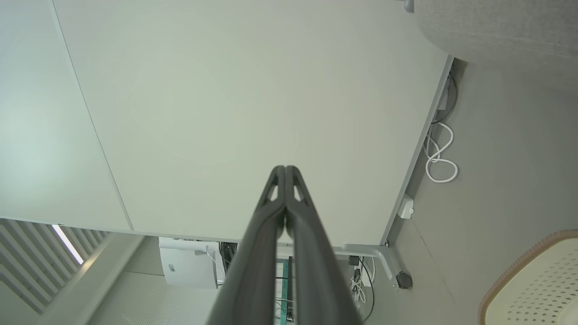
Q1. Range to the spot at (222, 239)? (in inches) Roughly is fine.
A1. 39

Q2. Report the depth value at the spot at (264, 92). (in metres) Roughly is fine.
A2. 0.68

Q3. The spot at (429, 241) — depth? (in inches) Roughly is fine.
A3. 30

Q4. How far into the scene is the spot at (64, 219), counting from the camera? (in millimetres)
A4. 987

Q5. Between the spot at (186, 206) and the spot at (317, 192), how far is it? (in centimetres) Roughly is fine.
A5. 55

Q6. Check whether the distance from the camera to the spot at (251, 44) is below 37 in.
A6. yes

